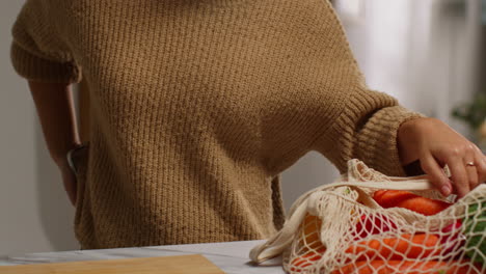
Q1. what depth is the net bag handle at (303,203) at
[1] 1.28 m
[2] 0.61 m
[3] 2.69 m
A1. 1

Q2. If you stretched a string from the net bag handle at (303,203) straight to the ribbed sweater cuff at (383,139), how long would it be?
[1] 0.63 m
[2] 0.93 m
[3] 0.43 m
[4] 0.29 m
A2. 3

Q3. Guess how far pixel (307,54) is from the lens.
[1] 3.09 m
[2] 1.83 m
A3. 2

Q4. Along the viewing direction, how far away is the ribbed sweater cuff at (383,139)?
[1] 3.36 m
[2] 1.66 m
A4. 2

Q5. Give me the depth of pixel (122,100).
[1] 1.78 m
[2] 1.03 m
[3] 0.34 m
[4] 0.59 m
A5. 1

